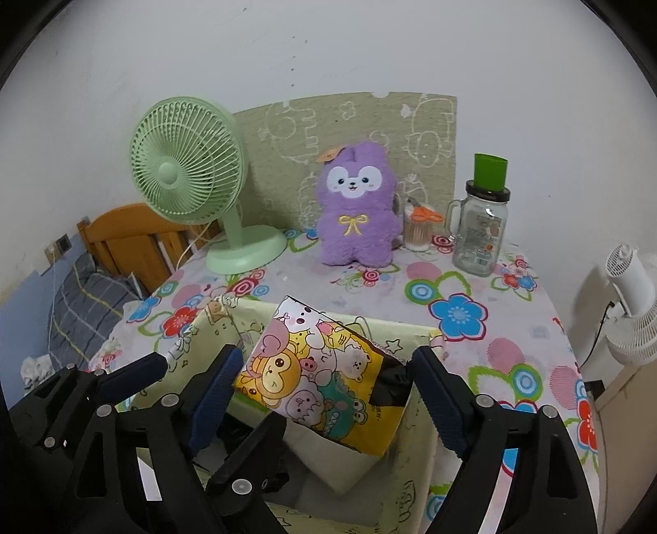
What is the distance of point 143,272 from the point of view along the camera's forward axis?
0.79m

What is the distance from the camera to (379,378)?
0.10m

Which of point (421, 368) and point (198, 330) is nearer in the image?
point (421, 368)

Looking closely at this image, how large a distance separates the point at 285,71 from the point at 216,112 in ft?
0.70

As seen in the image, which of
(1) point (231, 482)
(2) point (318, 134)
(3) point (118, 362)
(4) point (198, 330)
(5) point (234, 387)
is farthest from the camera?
(2) point (318, 134)

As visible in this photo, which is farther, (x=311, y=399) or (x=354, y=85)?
(x=354, y=85)

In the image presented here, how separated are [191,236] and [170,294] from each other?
30.9cm

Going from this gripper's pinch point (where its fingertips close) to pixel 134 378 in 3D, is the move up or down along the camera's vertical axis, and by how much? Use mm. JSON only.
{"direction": "down", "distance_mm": 20}

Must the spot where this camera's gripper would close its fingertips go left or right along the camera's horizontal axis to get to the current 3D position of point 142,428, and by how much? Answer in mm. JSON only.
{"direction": "left", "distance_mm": 58}

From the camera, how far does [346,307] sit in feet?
1.10

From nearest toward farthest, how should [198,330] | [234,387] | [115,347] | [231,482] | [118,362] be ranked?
[231,482]
[234,387]
[198,330]
[118,362]
[115,347]

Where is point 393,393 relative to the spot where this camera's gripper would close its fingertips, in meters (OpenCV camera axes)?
(0.028, 0.012, -0.029)

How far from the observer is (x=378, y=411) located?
0.309ft

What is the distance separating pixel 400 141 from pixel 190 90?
1.581ft

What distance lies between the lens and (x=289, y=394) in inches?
3.67

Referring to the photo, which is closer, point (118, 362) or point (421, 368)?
point (421, 368)

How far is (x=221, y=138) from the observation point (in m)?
0.27

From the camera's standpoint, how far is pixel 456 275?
0.36m

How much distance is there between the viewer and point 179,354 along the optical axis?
173 mm

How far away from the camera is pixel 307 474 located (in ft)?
0.52

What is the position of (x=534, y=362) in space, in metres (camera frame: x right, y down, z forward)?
(0.245, 0.096, 0.212)

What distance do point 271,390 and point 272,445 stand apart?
2.6 centimetres

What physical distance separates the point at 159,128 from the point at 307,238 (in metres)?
0.35

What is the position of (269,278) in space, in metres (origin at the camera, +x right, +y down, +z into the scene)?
(-0.093, -0.005, 0.410)

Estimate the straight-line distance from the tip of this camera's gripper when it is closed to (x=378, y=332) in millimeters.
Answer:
59

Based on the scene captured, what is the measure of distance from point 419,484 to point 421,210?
0.38m

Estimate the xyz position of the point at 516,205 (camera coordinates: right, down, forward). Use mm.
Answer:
(384, -154, 388)
